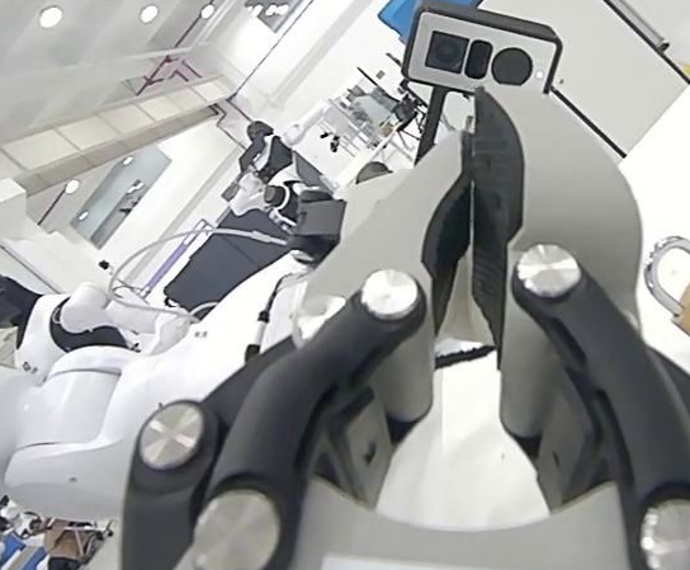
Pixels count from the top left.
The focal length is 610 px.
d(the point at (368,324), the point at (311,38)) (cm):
590
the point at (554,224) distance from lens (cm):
9
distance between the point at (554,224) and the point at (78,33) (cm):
578
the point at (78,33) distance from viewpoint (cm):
500
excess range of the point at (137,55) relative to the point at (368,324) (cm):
571
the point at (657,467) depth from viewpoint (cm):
6
